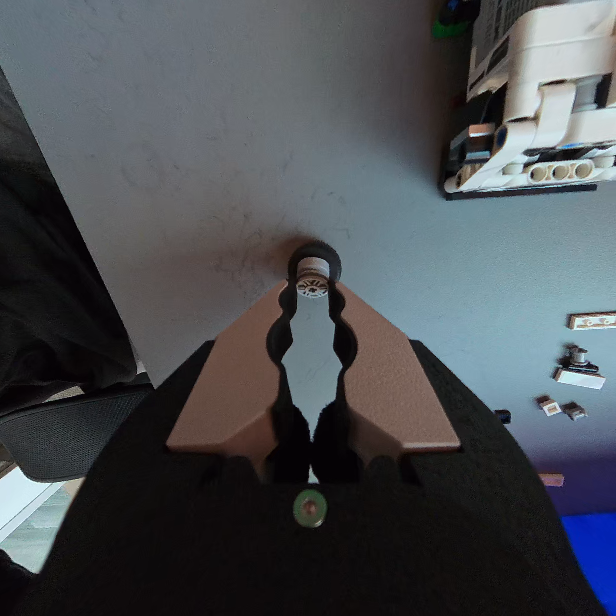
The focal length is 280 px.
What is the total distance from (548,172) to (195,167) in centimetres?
16.8

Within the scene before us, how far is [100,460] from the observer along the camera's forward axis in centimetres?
6.1

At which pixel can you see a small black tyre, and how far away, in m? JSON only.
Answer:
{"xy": [315, 258], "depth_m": 0.154}

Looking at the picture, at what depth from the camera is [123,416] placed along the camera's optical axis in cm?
28.6

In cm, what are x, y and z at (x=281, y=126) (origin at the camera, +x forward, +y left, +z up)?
(14.9, 1.3, 9.5)

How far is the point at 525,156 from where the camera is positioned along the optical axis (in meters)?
0.108

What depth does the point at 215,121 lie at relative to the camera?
154 mm

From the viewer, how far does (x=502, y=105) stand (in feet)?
0.335

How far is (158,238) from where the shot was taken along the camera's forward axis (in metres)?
0.179

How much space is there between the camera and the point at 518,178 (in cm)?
11.1

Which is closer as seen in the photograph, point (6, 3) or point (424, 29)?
point (424, 29)

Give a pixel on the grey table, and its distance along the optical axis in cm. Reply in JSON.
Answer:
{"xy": [197, 123], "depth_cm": 15.6}

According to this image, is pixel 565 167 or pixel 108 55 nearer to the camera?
pixel 565 167

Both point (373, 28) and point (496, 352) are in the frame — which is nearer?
point (373, 28)

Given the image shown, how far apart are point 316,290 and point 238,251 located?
0.057 meters

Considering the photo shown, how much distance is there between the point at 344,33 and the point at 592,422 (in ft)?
0.848

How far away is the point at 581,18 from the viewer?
0.072 meters

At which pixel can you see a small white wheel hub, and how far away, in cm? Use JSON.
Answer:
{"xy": [312, 289], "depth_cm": 15.1}

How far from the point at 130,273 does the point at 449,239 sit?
0.650 ft

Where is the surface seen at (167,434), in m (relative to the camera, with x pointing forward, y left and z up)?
(0.066, 0.033, -0.030)
